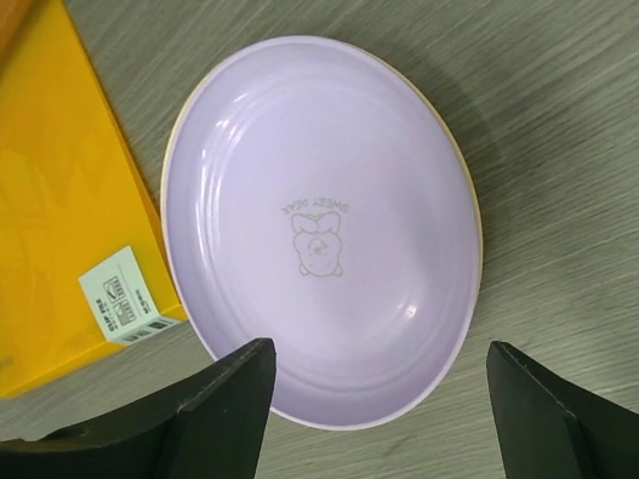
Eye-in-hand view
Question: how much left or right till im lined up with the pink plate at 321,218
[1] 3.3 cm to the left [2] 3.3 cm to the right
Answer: [1]

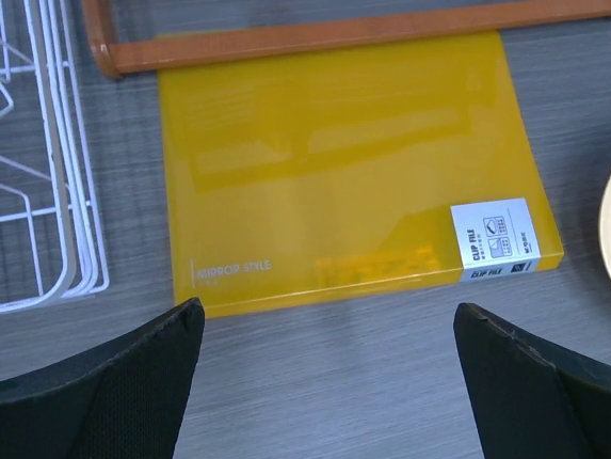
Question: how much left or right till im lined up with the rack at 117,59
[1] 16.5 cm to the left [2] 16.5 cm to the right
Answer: [1]

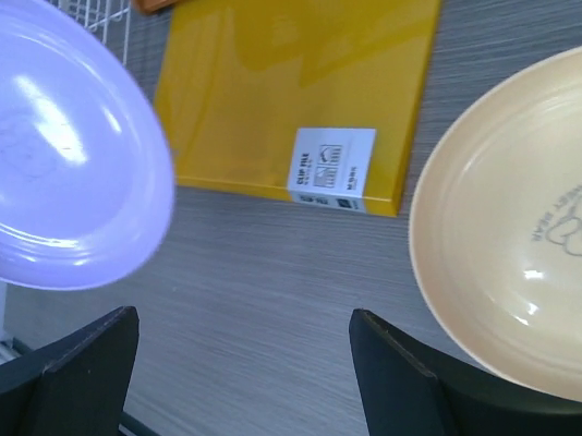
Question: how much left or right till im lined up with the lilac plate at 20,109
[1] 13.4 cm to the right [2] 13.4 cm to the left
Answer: [2]

